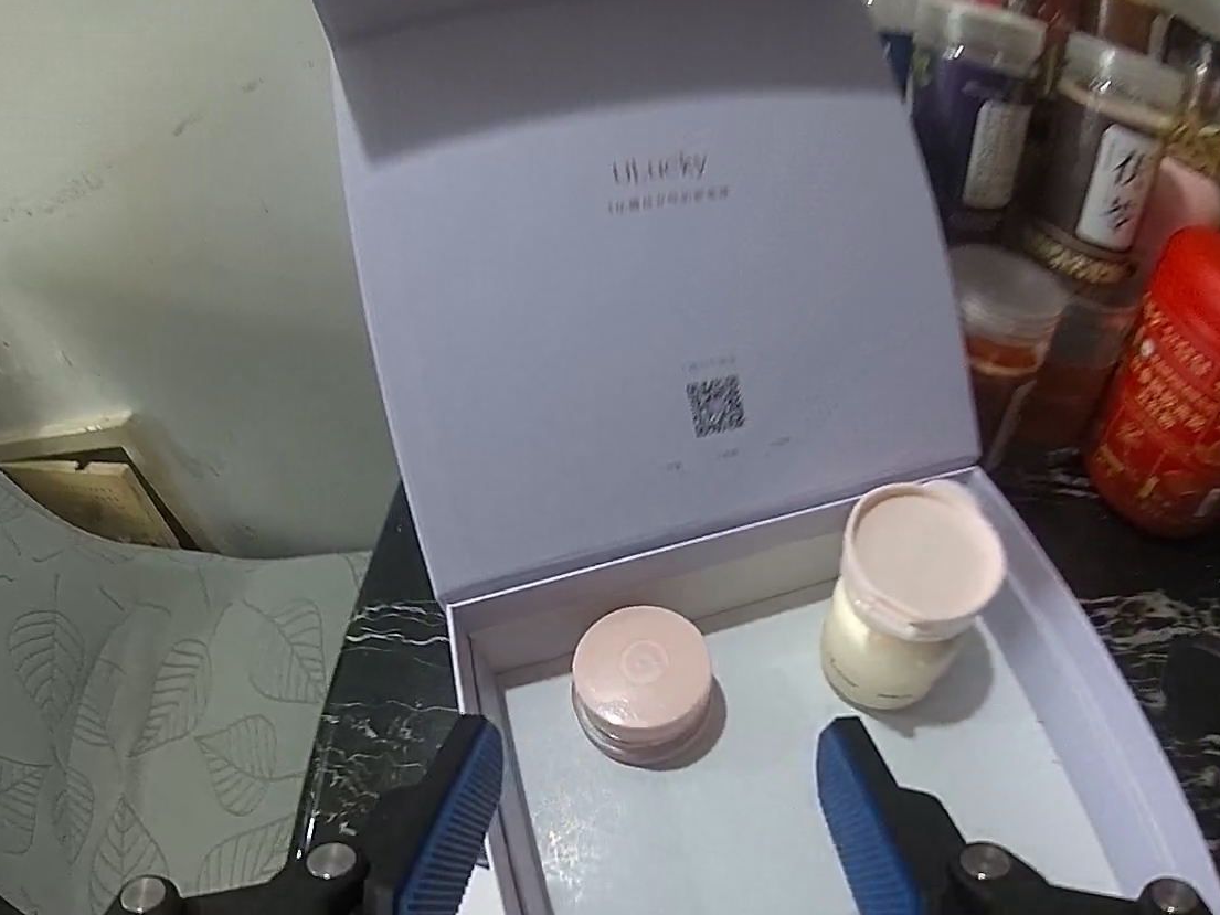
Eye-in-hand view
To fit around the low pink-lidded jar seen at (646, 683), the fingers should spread 5 centimeters.
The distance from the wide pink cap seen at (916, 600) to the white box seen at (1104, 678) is 9 centimeters.
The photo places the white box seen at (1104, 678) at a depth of 21 centimeters.
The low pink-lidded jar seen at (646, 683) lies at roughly 24 centimeters from the camera.
